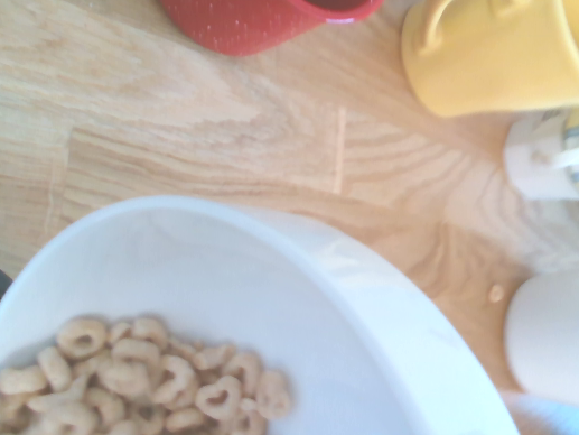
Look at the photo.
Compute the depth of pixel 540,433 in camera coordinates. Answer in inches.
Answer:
19.5in.
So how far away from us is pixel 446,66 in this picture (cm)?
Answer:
Depth: 38.5cm.
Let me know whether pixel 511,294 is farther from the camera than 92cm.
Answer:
nope
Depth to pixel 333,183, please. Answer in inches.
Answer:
It's about 15.2in away.
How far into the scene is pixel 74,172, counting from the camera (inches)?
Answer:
Looks like 11.6in.
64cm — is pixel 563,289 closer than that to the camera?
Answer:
yep
